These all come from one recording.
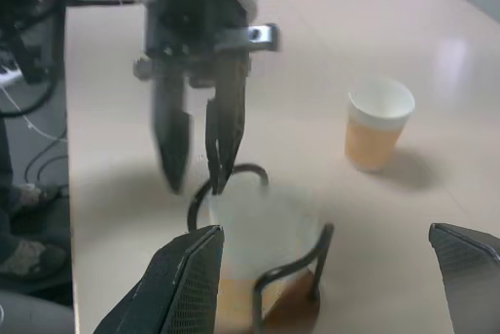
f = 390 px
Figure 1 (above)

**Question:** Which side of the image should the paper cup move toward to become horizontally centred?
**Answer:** left

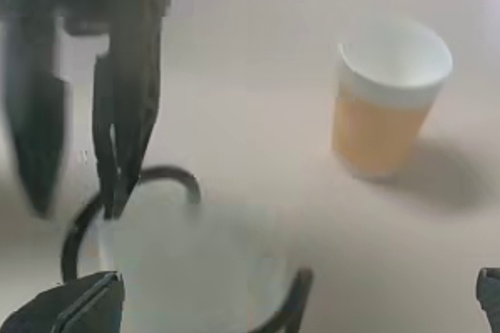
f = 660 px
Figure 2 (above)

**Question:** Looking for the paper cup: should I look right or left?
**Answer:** right

